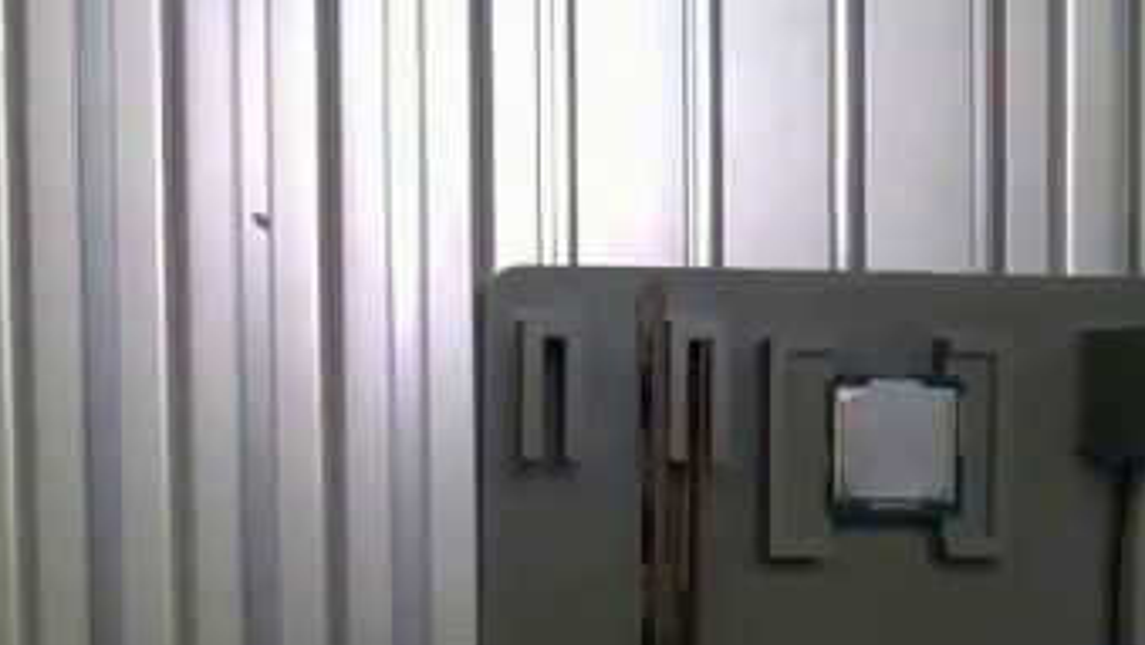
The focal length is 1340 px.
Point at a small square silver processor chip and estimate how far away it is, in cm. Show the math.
Position in the image: (896, 427)
Endpoints: (896, 379), (896, 514)
Size in pixels = 514 - 379 = 135 px
Actual size: about 3.5 cm
Distance = focal length * actual size / size in pixels = 1340 * 3.5 / 135 = 34.7 cm
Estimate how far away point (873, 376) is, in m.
0.345
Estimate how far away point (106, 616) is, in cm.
34.6
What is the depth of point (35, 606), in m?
0.344
